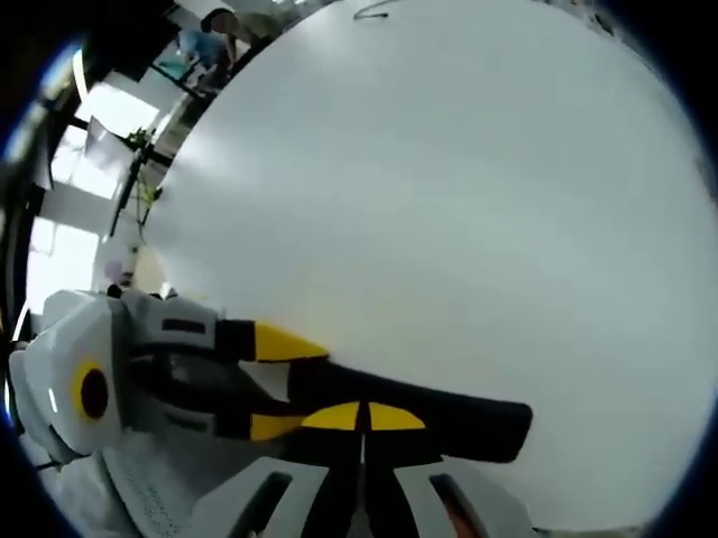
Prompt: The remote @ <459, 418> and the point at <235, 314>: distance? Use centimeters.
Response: 20.1cm.

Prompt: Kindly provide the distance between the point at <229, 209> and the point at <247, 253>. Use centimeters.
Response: 8.1cm.

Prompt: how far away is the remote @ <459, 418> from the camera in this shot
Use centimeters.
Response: 11.1cm.

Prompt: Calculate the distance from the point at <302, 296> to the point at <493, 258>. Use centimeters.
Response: 13.3cm.

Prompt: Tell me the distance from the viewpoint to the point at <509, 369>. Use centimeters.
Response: 11.1cm.

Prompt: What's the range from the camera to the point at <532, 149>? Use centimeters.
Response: 11.9cm.

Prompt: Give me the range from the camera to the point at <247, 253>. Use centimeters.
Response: 20.6cm.

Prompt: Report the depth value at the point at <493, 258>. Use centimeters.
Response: 12.5cm.

